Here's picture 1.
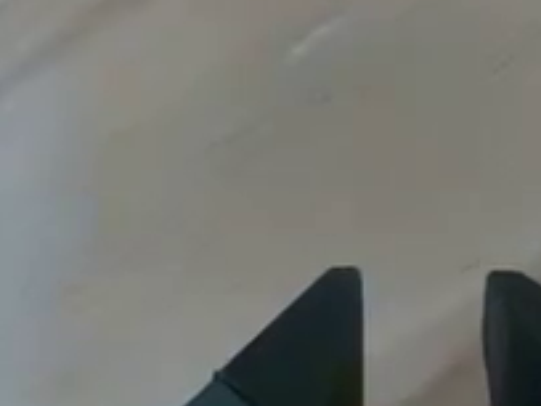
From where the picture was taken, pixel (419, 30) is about 12 cm away.
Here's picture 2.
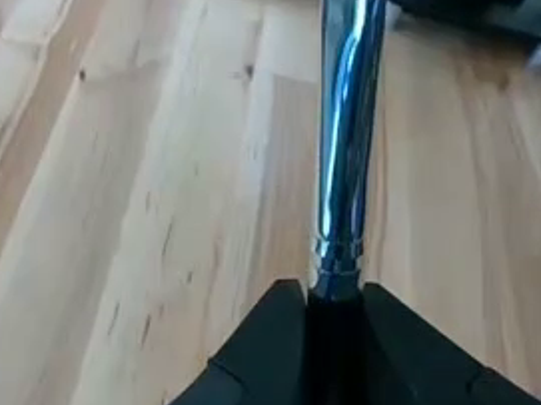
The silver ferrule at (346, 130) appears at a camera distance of 8 cm.
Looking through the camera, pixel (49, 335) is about 25 cm away.
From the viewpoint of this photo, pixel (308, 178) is 32 cm away.
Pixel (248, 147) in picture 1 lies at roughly 13 cm from the camera.
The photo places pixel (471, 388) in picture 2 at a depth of 7 cm.
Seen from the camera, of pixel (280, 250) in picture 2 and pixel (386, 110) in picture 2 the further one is pixel (386, 110) in picture 2.
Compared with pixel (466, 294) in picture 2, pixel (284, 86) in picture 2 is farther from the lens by 5 cm.
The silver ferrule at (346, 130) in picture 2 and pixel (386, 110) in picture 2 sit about 29 cm from each other.
